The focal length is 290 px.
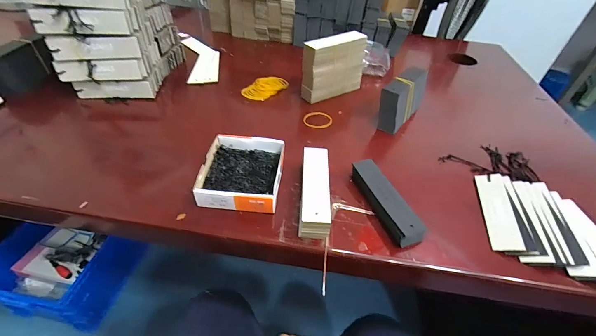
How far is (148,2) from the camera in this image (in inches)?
21.00

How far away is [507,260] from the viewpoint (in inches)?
13.68

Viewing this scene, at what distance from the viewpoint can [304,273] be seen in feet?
3.298

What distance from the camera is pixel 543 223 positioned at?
362 millimetres

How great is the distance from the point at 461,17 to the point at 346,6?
0.706 meters

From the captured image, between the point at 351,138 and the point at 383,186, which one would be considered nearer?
the point at 383,186

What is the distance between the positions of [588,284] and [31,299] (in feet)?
3.699

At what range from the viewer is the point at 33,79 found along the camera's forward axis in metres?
0.524

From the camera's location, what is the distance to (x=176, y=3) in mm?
1206

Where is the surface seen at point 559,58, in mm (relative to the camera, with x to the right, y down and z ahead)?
(1645, -687, 1836)

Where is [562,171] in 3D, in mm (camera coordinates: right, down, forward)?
(529, 6, 582)

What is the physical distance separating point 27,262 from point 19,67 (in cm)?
68.4

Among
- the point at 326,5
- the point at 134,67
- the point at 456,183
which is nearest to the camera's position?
the point at 456,183

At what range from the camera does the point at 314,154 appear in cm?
40.0

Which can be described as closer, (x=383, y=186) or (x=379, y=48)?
(x=383, y=186)

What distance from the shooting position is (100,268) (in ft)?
3.094

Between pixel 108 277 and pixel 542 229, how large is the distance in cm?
116.0

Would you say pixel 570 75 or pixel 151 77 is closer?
pixel 151 77

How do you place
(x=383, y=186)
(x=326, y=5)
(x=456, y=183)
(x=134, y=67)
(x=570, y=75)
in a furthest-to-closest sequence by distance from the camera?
1. (x=570, y=75)
2. (x=326, y=5)
3. (x=134, y=67)
4. (x=456, y=183)
5. (x=383, y=186)

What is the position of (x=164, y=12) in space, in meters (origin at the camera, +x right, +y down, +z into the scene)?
(-0.264, -0.306, 0.574)

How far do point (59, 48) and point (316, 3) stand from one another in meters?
0.524

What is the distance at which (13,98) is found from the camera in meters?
0.500

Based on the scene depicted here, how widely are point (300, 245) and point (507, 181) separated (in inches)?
12.16
